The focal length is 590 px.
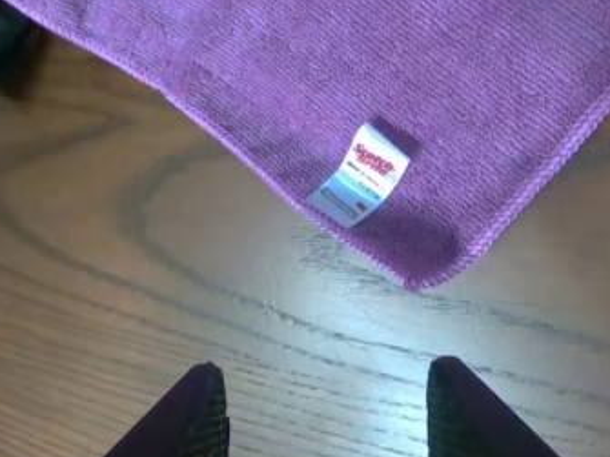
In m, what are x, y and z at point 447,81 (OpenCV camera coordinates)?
(0.048, -0.049, 0.194)

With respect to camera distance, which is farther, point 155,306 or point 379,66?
point 155,306

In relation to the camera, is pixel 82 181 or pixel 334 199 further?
pixel 82 181

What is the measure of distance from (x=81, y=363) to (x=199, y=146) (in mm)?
130

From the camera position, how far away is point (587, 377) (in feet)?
0.628

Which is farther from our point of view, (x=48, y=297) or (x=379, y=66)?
(x=48, y=297)

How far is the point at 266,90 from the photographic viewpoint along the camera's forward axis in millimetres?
225

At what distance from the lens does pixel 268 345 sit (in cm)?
24.3

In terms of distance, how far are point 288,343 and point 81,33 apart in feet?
0.491

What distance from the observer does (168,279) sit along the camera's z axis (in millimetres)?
261

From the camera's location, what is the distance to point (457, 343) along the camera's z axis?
8.21 inches

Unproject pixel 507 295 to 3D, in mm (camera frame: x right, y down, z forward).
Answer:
(68, 22, 198)

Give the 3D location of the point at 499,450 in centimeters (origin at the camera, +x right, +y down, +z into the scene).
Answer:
(2.1, 2.4, 6.5)

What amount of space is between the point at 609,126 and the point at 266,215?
125 mm

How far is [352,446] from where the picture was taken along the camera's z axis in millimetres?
234

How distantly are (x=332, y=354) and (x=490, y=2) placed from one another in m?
0.138

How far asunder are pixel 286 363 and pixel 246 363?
0.019 metres

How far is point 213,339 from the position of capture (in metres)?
0.255

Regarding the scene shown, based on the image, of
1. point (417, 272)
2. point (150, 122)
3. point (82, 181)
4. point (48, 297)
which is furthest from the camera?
point (48, 297)

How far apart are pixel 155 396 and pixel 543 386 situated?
0.168 meters

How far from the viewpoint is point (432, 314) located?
211mm

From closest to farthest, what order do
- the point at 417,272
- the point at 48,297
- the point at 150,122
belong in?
the point at 417,272, the point at 150,122, the point at 48,297

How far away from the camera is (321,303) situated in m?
0.230
